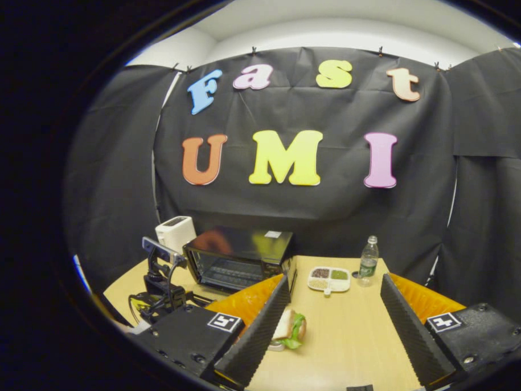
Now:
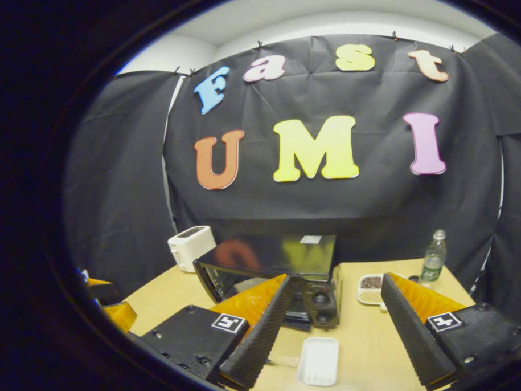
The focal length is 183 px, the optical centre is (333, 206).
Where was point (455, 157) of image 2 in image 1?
[409, 173]
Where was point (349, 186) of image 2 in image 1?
[311, 192]
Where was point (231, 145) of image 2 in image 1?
[215, 147]
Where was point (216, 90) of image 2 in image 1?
[207, 93]
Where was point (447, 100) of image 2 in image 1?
[411, 120]
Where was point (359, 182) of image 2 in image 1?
[319, 190]
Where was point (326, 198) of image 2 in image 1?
[291, 201]
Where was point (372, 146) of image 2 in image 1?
[334, 159]
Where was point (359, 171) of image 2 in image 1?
[320, 181]
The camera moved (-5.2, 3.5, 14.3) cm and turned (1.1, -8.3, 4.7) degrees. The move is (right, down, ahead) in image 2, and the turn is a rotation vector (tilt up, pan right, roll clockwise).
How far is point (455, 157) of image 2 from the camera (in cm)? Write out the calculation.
Match in image 1: (409, 173)
Lens distortion: too large to triangulate
Depth ~ 62.2 cm
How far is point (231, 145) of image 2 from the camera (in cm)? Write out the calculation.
Match in image 1: (215, 147)
Lens distortion: too large to triangulate
Depth ~ 71.3 cm
